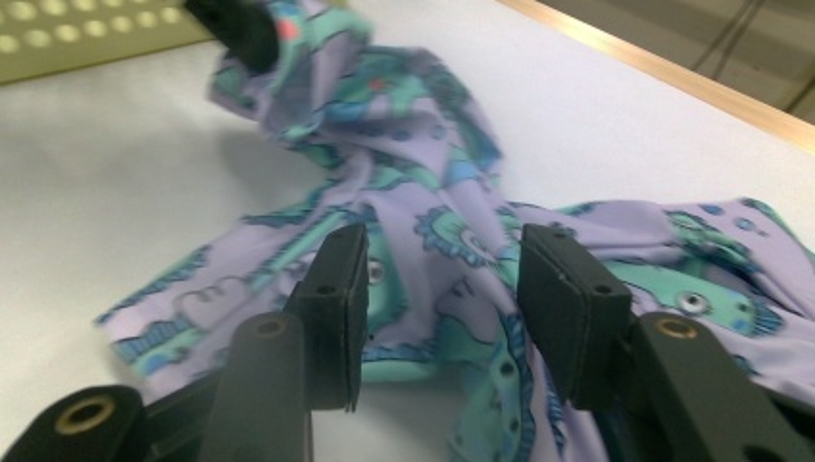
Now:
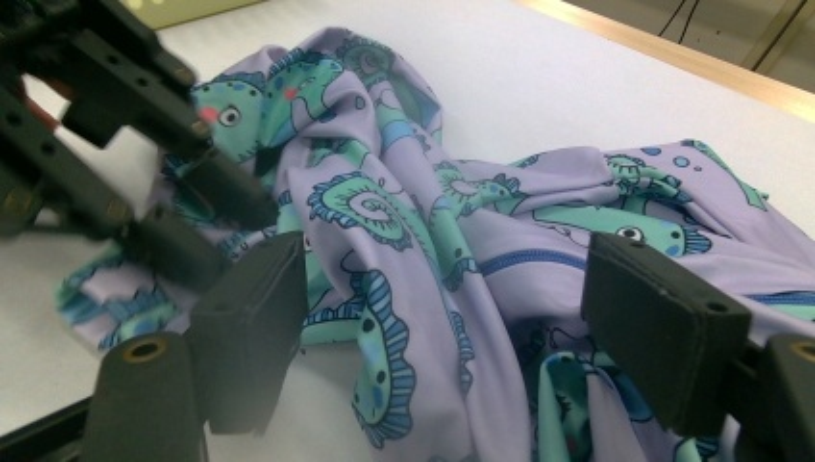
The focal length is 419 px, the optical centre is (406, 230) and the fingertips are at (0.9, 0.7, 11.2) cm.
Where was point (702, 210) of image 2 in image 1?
[771, 282]
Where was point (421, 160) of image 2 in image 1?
[483, 204]
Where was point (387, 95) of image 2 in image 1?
[452, 134]
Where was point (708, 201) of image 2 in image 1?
[776, 272]
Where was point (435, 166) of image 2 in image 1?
[495, 211]
